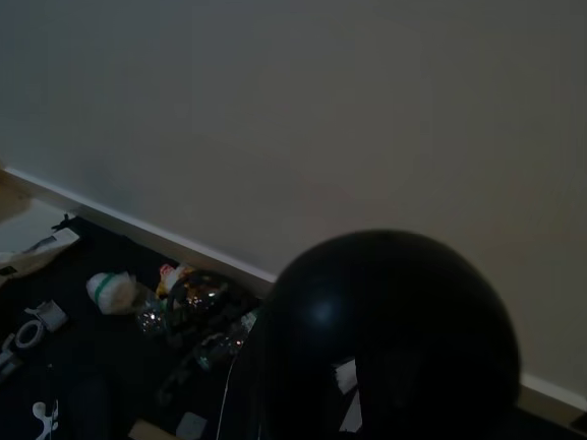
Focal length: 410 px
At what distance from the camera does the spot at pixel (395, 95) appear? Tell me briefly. The range from the camera to the spot at pixel (395, 95) is 327 mm.
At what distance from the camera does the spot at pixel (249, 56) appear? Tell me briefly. The range from the camera to the spot at pixel (249, 56) is 365 mm.
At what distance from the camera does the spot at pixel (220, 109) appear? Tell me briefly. The range from the camera to the spot at pixel (220, 109) is 429 mm.
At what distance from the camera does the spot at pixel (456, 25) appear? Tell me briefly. The range from the camera to the spot at pixel (456, 25) is 272 mm.
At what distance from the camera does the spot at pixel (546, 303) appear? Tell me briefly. The range from the camera to the spot at pixel (546, 303) is 407 mm.
